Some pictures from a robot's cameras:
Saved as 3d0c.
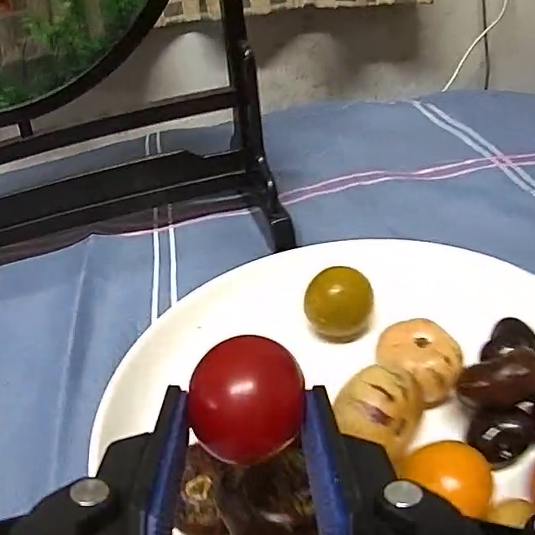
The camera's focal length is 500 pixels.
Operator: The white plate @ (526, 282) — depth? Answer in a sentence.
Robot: Its depth is about 25.3 cm.
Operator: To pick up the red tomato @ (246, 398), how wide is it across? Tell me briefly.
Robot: Maybe 2.7 cm.
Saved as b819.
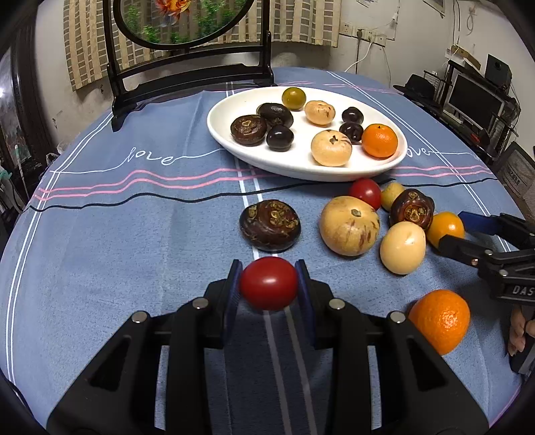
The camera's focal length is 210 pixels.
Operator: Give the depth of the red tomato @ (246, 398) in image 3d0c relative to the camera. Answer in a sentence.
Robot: It's about 10.8 cm away.
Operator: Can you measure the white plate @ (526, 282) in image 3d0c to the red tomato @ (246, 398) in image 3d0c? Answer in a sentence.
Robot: My estimate is 21.7 cm.
